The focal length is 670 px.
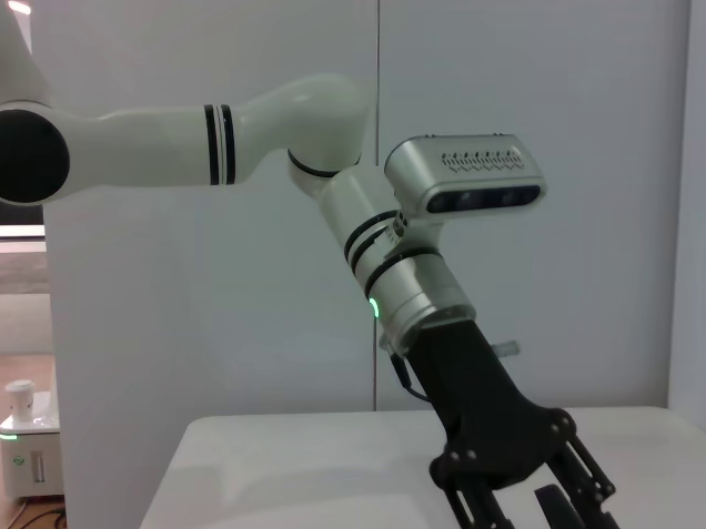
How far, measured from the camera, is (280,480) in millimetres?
629

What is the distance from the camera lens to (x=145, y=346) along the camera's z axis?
78.3 cm

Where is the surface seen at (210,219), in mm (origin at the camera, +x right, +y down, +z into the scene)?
(-160, -51, 758)

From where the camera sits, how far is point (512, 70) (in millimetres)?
752

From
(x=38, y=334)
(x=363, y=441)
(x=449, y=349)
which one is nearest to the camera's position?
(x=449, y=349)

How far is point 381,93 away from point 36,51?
1.188ft

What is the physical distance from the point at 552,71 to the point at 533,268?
22.7cm

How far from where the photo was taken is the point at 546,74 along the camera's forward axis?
0.76 m

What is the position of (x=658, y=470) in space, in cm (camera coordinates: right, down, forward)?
(30.3, 20.4, 66.7)

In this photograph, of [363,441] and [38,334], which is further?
[38,334]

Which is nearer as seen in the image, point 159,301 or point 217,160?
point 217,160

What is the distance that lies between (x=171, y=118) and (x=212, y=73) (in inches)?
12.08

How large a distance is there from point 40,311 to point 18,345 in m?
0.55

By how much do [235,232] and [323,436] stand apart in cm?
24.7

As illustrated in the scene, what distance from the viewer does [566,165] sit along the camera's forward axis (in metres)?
0.78

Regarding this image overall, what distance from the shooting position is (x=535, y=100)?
76.2 cm

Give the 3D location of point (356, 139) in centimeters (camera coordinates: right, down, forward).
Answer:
(0.3, -9.2, 49.5)

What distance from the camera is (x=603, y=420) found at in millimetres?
799

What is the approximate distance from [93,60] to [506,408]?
57.8 cm

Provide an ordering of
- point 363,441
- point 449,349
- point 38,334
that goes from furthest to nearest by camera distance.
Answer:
point 38,334 → point 363,441 → point 449,349

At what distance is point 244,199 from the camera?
756 millimetres

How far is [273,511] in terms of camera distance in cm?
57.3
